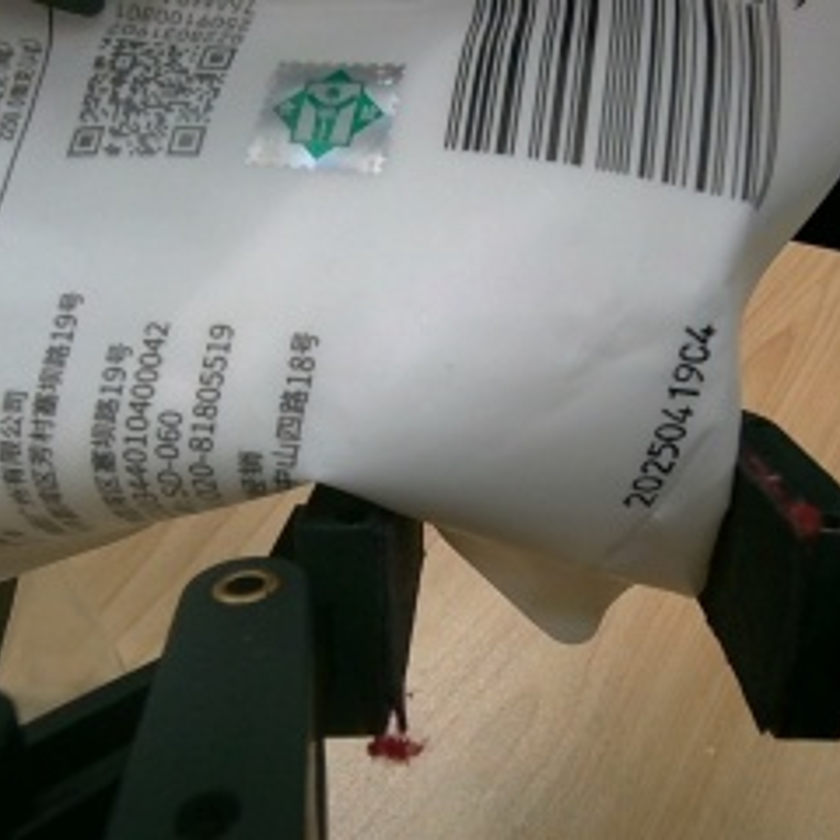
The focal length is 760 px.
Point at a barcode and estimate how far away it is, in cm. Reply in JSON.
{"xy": [617, 85], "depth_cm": 7.3}
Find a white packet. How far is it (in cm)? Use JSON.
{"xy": [491, 190], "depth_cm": 7.4}
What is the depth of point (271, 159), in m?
0.076
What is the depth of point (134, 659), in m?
0.187
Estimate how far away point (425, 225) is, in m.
0.074
